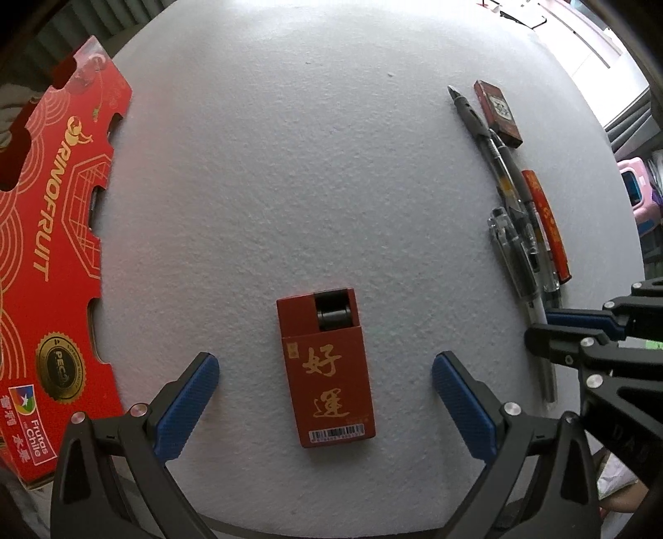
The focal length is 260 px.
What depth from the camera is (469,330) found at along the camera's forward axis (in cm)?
11.0

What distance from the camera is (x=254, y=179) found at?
0.119 meters

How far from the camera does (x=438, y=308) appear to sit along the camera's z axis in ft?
0.365

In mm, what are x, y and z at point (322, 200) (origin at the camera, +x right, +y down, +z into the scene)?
(-2, -39, 118)

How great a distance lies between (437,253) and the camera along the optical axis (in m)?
0.115

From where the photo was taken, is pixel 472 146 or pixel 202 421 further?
pixel 472 146

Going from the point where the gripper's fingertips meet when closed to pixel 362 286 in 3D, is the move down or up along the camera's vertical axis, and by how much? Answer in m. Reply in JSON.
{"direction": "up", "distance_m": 0.033}

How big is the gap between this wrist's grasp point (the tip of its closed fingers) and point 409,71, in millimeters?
203

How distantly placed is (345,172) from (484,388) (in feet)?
0.375

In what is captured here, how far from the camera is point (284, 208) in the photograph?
0.382 feet

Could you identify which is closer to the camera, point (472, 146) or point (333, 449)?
point (333, 449)

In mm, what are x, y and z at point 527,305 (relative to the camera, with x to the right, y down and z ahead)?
(114, 14, 111)

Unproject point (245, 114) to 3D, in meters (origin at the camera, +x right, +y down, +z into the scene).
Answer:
(-0.049, -0.102, 0.126)

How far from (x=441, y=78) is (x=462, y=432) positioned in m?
0.228

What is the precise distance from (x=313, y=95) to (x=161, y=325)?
0.158 metres

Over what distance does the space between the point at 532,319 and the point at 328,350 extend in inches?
4.66

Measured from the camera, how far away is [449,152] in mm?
125

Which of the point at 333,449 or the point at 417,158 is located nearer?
the point at 333,449

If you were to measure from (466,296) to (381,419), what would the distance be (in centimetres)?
7.2

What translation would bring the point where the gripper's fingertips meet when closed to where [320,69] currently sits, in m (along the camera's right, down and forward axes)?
(-0.004, -0.184, 0.003)

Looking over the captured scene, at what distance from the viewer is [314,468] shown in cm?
9.9

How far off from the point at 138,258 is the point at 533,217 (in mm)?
228

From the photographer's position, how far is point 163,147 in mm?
123

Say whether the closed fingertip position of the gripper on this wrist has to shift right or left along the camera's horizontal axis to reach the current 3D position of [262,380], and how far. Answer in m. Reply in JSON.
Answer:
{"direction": "left", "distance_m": 0.028}

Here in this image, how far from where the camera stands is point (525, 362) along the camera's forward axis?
110 millimetres
